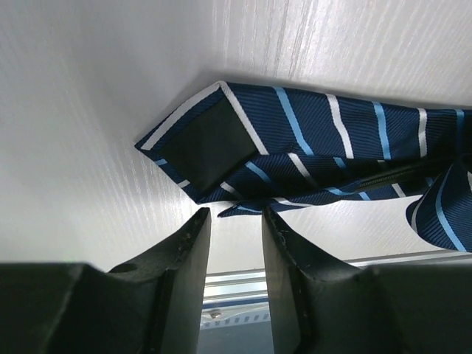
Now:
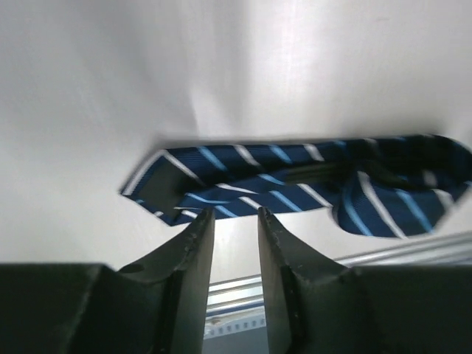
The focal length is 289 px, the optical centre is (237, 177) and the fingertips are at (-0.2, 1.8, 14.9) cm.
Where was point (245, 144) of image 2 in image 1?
[339, 96]
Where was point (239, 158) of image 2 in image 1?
[322, 115]
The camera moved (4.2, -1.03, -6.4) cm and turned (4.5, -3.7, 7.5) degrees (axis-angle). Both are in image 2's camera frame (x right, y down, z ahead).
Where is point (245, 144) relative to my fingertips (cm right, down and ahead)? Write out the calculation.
In image 1: (339, 96)
Lens distortion: small
Without the rotation = (339, 96) rotated by (-4.5, 3.7, -7.5) degrees = (348, 105)
Parallax in x = 348 - 245 = 103 px
Pixels from centre = 348 - 237 = 111 px
Depth = (focal length · move right - pixels from centre · move ahead) / parallax = (289 · 4.2 - 111 · (-6.4)) / 103 = (1213.8 - (-710.4)) / 103 = 1924.2 / 103 = 18.7 cm
Right of the camera = (x - centre x) · depth / focal length = (245 - 237) · 18.7 / 289 = 0.5 cm
Down from the camera = (y - centre y) · depth / focal length = (144 - 177) · 18.7 / 289 = -2.1 cm
Offset = (right, down, depth) - fingertips = (0.5, -2.1, 18.7) - (-0.2, 1.8, 14.9) = (0.7, -3.9, 3.8) cm
Between the fingers? no
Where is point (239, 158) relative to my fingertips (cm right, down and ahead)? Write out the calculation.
In image 1: (322, 115)
Lens distortion: small
Without the rotation = (322, 115) rotated by (-4.5, 3.7, -7.5) degrees = (334, 126)
Parallax in x = 334 - 239 = 95 px
Pixels from centre = 334 - 237 = 97 px
Depth = (focal length · move right - pixels from centre · move ahead) / parallax = (289 · 4.2 - 97 · (-6.4)) / 95 = (1213.8 - (-620.8)) / 95 = 1834.6 / 95 = 19.3 cm
Right of the camera = (x - centre x) · depth / focal length = (239 - 237) · 19.3 / 289 = 0.1 cm
Down from the camera = (y - centre y) · depth / focal length = (158 - 177) · 19.3 / 289 = -1.3 cm
Offset = (right, down, depth) - fingertips = (0.1, -1.3, 19.3) - (-0.2, 1.8, 14.9) = (0.3, -3.1, 4.4) cm
Between the fingers? no
